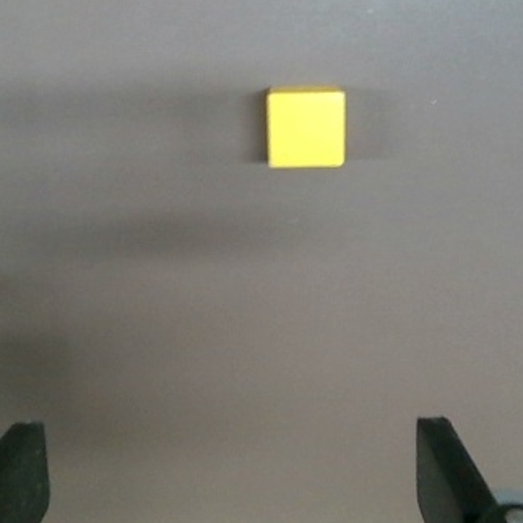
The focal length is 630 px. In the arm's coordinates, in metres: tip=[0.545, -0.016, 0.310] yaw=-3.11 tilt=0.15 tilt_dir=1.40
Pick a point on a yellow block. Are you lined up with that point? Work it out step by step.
Yellow block: pixel (304, 114)
Spot straight below the gripper: (267, 169)
Error right in the picture ≈ 0.026 m
Error up in the picture ≈ 0.046 m
Picture right, in the arm's axes = (cos(yaw), sin(yaw)) = (cos(-3.11), sin(-3.11)) = (-1.000, -0.032)
Picture up, in the arm's axes = (-sin(yaw), cos(yaw)) = (0.032, -1.000)
Move = error right × picture right + error up × picture up = 0.026 × (-1.000, -0.032) + 0.046 × (0.032, -1.000) = (-0.025, -0.047) m
New position = tip + move = (0.545, -0.016) + (-0.025, -0.047) = (0.520, -0.063) m
Length of the move = √((-0.025)² + (-0.047)²) = 0.053 m
Lined up (within 0.02 m)? 0.053 ≥ 0.02, so no
